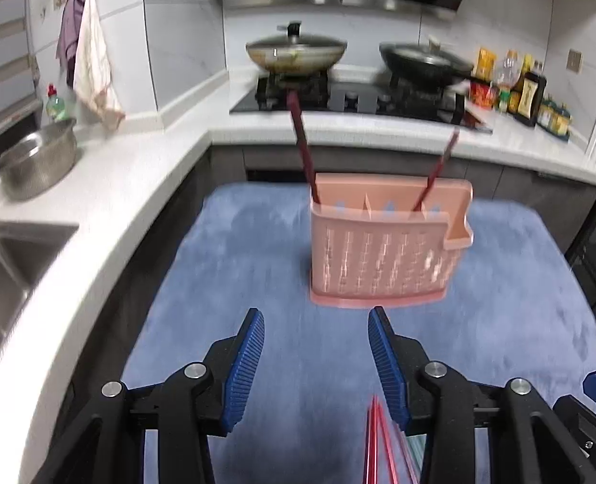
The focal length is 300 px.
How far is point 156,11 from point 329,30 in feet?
2.25

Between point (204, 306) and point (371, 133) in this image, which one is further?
point (371, 133)

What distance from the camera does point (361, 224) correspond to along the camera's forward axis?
27.2cm

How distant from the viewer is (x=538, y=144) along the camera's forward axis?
26.28 inches

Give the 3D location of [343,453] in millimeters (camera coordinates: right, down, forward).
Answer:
(41, 207, 232)

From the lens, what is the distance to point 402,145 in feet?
2.12

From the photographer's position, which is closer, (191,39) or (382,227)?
(382,227)

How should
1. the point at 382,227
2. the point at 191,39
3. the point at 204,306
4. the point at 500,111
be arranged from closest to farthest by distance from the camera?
the point at 382,227 < the point at 204,306 < the point at 191,39 < the point at 500,111

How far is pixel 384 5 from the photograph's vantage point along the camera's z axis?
0.79 meters

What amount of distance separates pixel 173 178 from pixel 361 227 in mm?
400

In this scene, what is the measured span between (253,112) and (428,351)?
0.70m

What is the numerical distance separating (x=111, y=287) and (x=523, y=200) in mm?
1041

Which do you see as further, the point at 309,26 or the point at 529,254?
the point at 309,26

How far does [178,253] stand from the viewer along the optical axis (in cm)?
43.8

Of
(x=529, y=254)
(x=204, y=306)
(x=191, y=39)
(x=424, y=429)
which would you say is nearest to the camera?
(x=424, y=429)

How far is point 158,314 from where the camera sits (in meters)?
0.35

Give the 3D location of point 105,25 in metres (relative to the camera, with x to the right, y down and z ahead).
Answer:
(-0.494, -0.535, 0.465)

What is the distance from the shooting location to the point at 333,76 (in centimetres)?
103.4

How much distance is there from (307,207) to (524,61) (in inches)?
42.33

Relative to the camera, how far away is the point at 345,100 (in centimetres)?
73.5

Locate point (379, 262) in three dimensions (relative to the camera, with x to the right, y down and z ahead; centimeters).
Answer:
(8.7, 2.2, 30.6)

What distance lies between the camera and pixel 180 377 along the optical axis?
2.88 inches

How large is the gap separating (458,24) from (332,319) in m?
1.23
